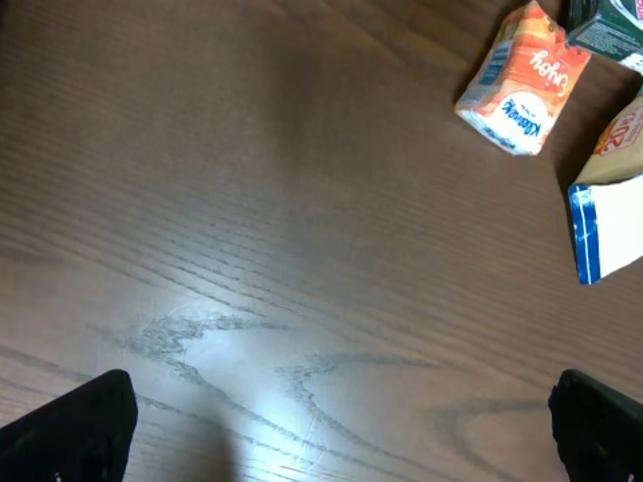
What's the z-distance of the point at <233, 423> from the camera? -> 11.4 inches.
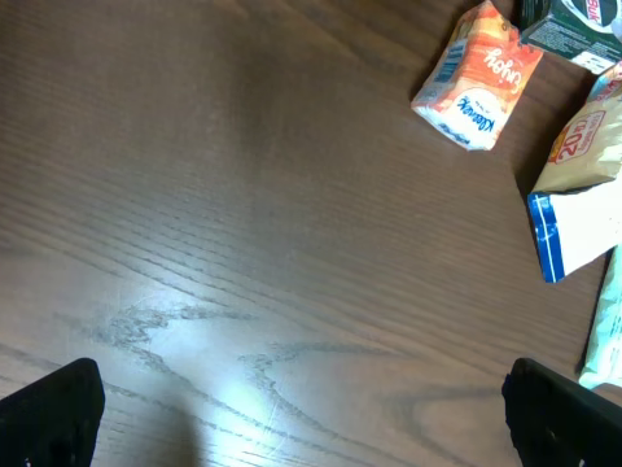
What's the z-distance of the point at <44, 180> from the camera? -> 10.0 inches.
